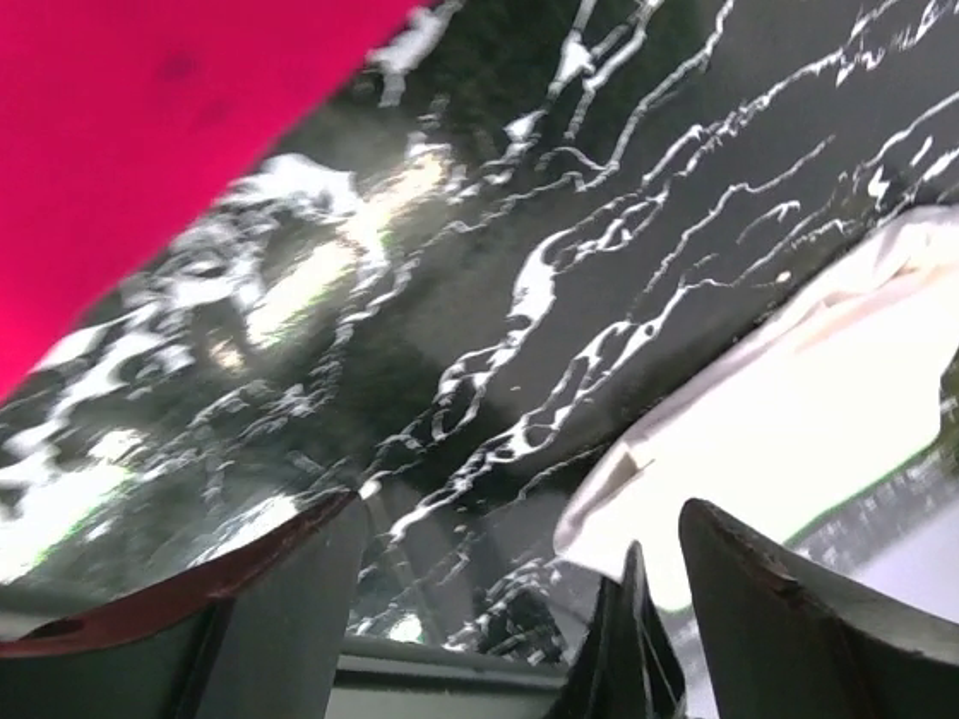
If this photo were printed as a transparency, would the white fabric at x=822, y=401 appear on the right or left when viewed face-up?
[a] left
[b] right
b
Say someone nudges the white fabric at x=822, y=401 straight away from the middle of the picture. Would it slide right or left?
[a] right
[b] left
a
